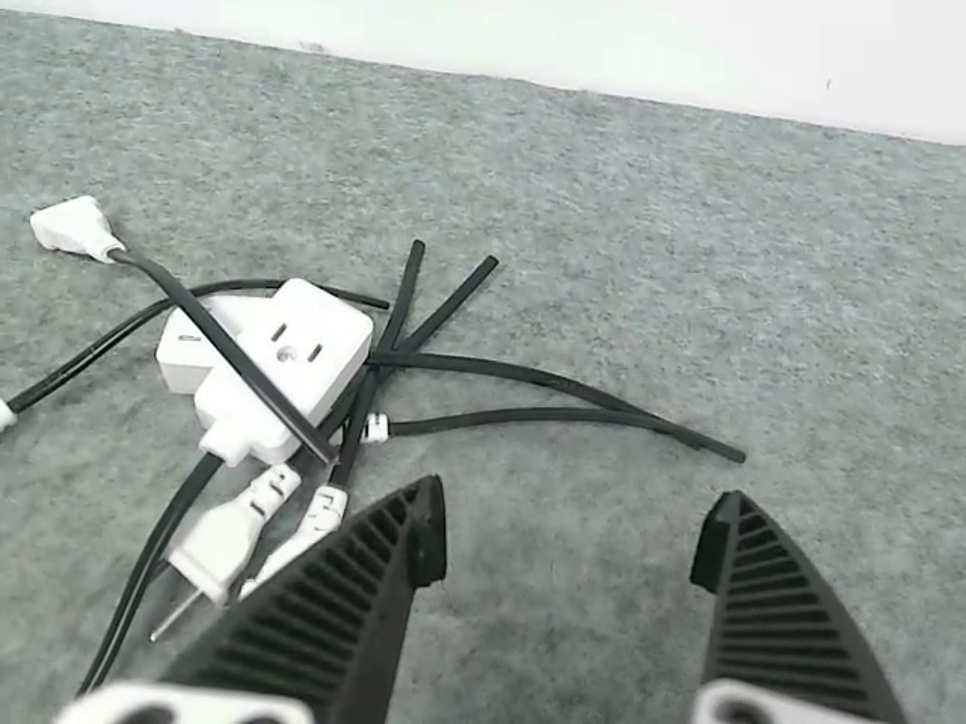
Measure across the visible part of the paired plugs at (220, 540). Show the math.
Actual span ≈ 3.5 cm
Edge pixels: (193, 584), (265, 471)
Span in the image = √((265 − 193)² + (584 − 471)²) = 134 px
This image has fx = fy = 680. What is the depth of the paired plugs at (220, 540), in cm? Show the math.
Distance = focal length × actual span / span in the image = 680 × 3.5 / 134 = 17.8 cm
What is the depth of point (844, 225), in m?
0.375
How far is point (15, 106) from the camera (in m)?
0.311
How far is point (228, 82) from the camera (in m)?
0.358
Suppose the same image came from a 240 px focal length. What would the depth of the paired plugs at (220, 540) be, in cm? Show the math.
Distance = focal length × actual span / span in the image = 240 × 3.5 / 134 = 6.3 cm
